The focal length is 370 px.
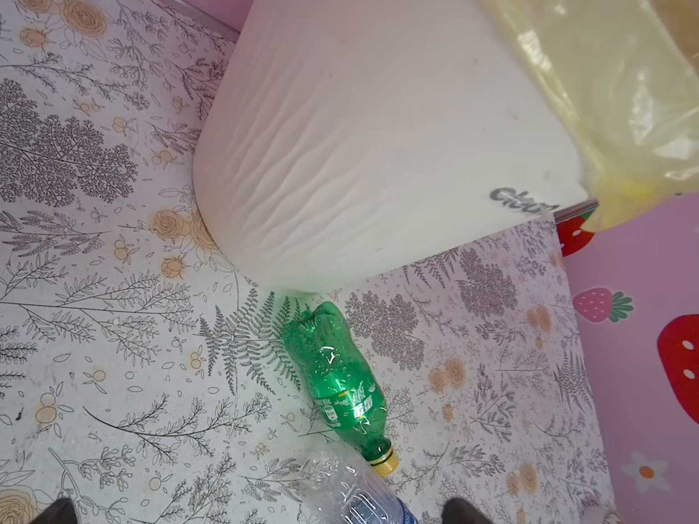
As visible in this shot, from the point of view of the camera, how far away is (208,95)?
402 millimetres

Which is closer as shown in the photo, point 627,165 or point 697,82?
point 697,82

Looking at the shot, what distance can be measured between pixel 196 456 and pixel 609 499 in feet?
2.33

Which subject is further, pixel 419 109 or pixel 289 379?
pixel 289 379

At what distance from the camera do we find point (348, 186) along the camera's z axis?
0.23 metres

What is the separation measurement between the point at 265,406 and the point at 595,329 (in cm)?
74.1

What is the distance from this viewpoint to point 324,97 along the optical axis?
21.0cm

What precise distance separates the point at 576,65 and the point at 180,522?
1.109 ft

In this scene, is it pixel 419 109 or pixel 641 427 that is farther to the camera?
pixel 641 427

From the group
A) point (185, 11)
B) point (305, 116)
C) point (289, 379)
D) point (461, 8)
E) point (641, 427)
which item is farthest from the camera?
point (641, 427)

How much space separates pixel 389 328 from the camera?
475 millimetres

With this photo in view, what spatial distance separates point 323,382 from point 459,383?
261 mm

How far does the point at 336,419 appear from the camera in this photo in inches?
13.17

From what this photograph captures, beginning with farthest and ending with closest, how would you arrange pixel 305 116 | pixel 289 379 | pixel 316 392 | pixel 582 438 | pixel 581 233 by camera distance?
1. pixel 581 233
2. pixel 582 438
3. pixel 289 379
4. pixel 316 392
5. pixel 305 116

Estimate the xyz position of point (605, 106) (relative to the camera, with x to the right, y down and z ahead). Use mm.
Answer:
(89, -51, 168)

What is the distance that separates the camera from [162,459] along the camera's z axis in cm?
25.8

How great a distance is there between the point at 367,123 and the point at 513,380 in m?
0.53

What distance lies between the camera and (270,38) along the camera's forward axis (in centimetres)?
22.9

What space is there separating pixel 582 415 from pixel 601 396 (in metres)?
0.11

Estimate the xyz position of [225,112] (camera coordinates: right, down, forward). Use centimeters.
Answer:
(-9.8, -10.9, 29.0)

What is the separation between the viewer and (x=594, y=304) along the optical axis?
85.6 centimetres

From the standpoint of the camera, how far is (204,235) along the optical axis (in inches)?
13.58

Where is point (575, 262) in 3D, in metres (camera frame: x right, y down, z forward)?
(0.448, 0.009, 0.903)
